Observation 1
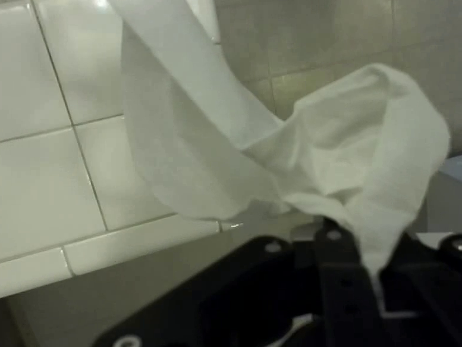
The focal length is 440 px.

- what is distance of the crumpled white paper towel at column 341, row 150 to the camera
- Roughly 6.2 inches from the viewpoint.
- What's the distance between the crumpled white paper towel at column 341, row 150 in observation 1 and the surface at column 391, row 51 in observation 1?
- It comes to 56.9 inches.
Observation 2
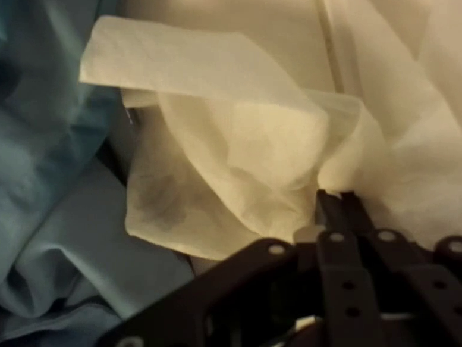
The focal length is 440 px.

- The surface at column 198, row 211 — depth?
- About 7.0 inches.
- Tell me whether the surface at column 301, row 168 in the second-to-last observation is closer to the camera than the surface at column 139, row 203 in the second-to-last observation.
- Yes
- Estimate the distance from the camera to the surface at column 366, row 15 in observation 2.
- That's 5.5 inches.
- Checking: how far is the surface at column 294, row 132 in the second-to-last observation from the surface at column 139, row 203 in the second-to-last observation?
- roughly 12.6 inches
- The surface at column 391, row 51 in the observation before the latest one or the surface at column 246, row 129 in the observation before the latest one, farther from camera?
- Probably the surface at column 391, row 51 in the observation before the latest one.
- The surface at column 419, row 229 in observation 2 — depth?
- Looks like 5.4 inches.
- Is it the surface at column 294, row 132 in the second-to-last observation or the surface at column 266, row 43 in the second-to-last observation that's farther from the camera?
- The surface at column 266, row 43 in the second-to-last observation, it's more distant.
